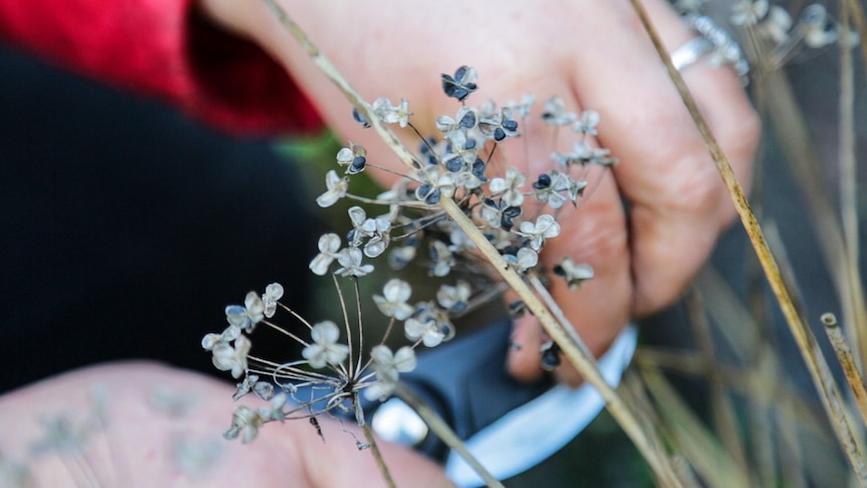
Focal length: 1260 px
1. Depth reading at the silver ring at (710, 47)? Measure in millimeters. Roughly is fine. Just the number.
259
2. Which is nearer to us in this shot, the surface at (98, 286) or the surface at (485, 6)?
surface at (485, 6)
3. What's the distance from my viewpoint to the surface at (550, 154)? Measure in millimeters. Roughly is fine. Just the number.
240
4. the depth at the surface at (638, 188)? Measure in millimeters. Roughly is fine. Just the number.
250
